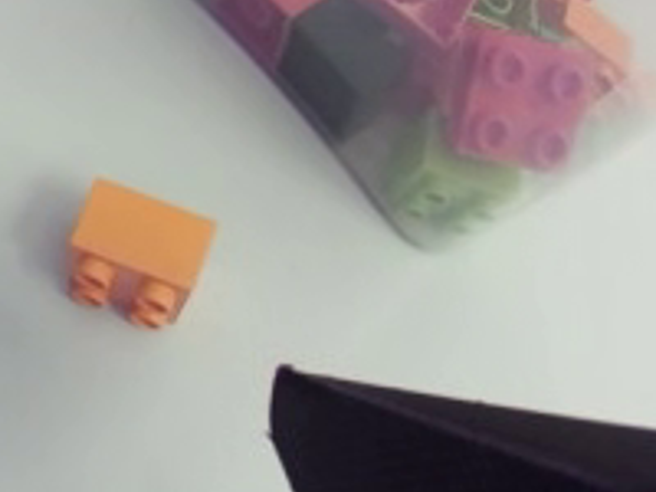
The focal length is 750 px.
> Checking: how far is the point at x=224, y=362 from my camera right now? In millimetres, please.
approximately 200 millimetres
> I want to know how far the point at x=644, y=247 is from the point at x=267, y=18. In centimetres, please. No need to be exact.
approximately 16 centimetres
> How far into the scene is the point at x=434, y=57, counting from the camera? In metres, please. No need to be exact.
approximately 0.17 metres
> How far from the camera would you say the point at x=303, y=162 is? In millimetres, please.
approximately 230 millimetres
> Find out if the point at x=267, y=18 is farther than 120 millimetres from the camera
yes
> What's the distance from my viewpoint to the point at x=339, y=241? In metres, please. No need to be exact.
approximately 0.22 metres
